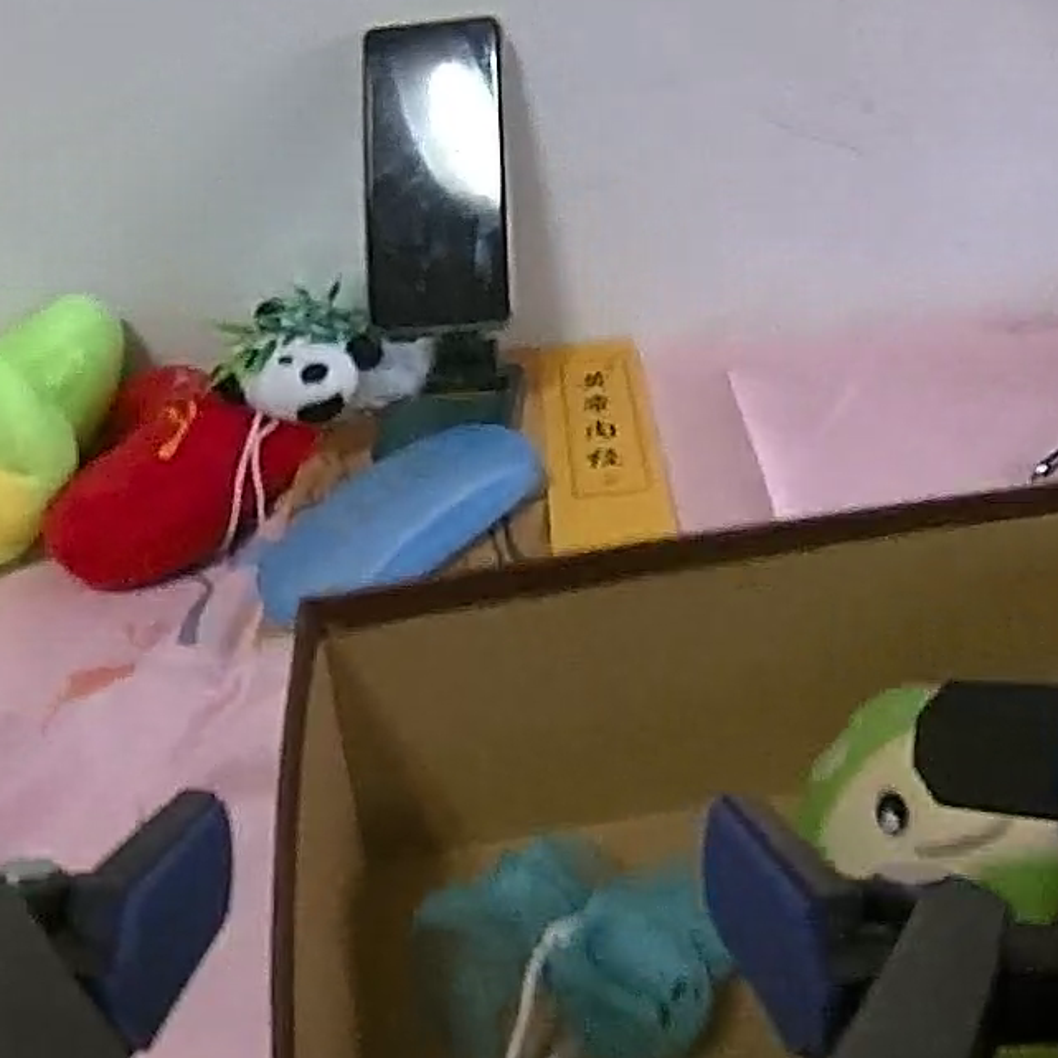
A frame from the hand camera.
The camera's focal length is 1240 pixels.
For horizontal centring in the image, the red plush has to move to the right.
In this photo, the way the yellow book must go, left or right, to reach the blue case seen at x=401, y=517 is left.
Horizontal move in the image needed to bring the yellow book to the small panda: left.
Horizontal move in the image needed to bring the small panda to the teal knitted toy: right.
the depth move for the yellow book to reach the teal knitted toy, relative to the camera, is closer
Horizontally in the image, the dark phone is, relative to the teal knitted toy, to the left.
